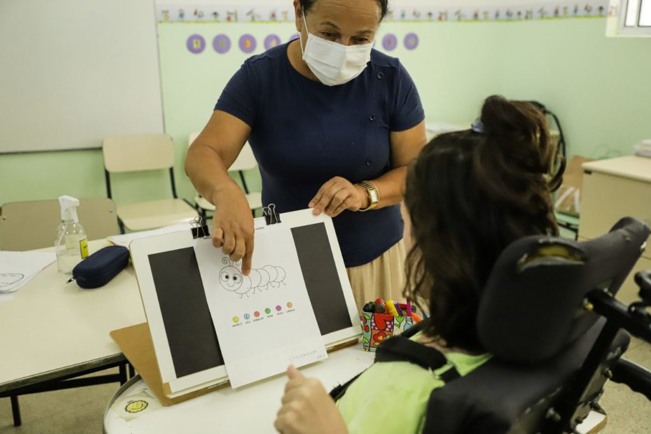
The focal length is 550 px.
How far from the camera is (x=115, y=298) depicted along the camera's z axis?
146cm

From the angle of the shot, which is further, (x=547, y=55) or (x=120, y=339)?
(x=547, y=55)

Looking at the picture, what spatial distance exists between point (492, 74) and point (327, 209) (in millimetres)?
3434

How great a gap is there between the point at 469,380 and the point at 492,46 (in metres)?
3.96

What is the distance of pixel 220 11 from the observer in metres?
3.40

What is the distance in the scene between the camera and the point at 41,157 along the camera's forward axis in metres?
3.22

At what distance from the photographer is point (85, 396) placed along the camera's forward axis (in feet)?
7.61

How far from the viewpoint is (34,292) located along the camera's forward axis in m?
1.50

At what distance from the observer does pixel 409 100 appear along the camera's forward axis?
139 cm

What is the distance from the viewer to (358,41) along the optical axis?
1.30m

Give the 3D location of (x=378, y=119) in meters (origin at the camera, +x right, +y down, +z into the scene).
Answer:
(0.13, -0.24, 1.38)

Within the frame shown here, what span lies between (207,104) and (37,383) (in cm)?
262

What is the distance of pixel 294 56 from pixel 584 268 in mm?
957

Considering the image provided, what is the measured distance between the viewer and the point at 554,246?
0.58 metres

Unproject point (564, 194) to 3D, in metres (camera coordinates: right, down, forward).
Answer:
(1.46, -0.14, 3.38)

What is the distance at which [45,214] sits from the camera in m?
2.26

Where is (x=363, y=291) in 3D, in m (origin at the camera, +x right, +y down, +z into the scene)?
(0.10, 0.19, 1.44)

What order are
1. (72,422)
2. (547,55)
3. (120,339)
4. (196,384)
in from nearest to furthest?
(196,384) < (120,339) < (72,422) < (547,55)

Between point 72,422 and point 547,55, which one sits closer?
point 72,422

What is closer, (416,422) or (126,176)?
(416,422)

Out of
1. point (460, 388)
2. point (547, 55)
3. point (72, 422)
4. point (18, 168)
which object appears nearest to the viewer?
point (460, 388)

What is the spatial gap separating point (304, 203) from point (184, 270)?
0.43 m

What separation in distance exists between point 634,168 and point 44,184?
3232mm
